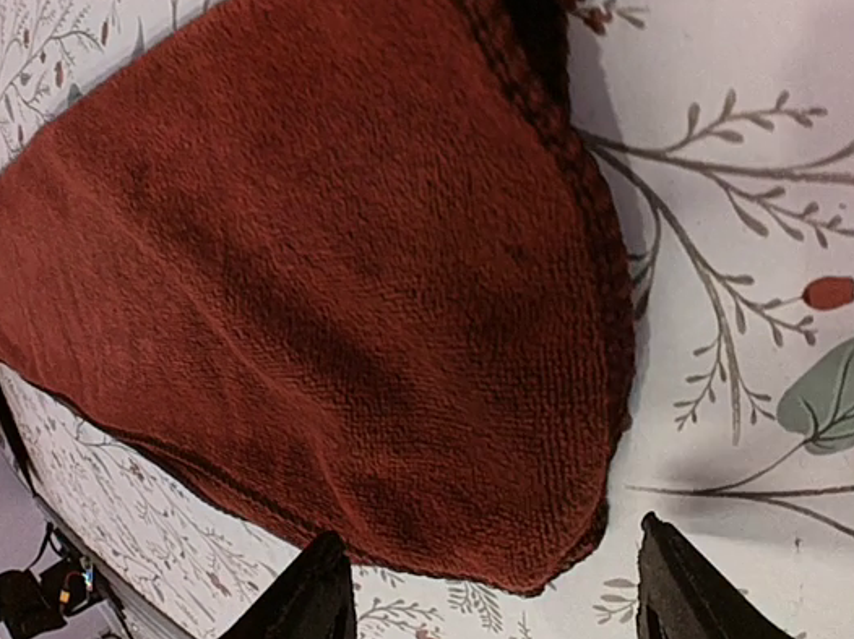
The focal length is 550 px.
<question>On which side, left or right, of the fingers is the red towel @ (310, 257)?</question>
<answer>left</answer>
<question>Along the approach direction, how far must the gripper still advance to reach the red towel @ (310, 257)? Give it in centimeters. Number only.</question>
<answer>4.0</answer>
